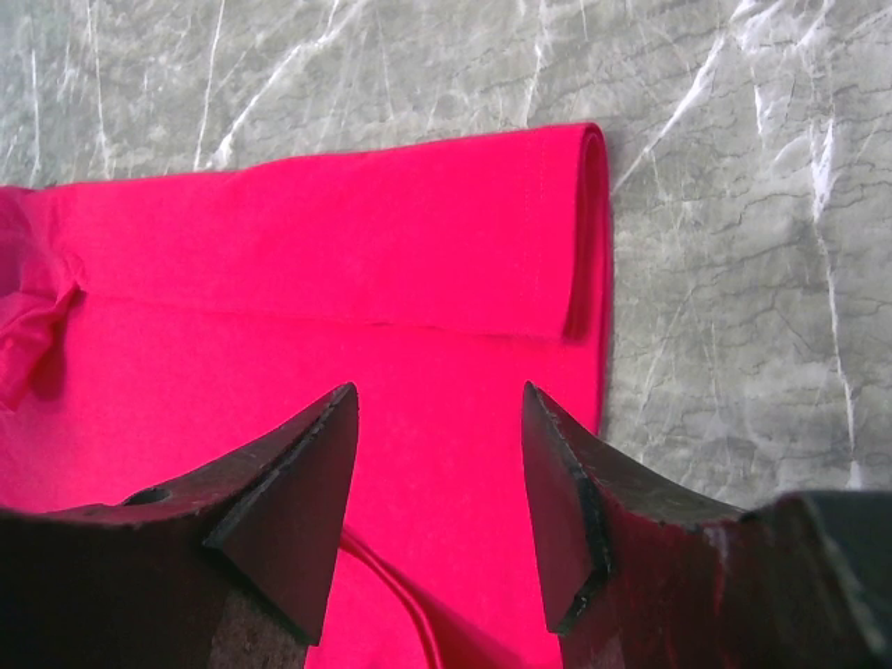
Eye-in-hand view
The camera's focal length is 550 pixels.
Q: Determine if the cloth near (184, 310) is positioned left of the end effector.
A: Yes.
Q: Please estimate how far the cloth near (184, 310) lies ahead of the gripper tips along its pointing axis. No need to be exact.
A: Around 0.16 m.
